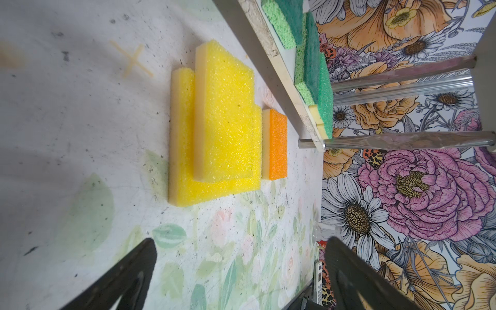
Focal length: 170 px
Is the straight-line separation between the orange foam sponge at pixel [274, 167] and the gripper's fingertips at most 51cm? (yes/no)
Answer: yes
camera-relative depth of the orange foam sponge at pixel [274, 167] versus the yellow sponge at pixel [224, 84]: farther or closer?
Answer: farther
Relative to the yellow sponge at pixel [224, 84], is the gripper on the right or the left in this photo?
Answer: right
To land on the yellow sponge at pixel [224, 84], should the orange foam sponge at pixel [274, 167] move up or down on screen?
Answer: up
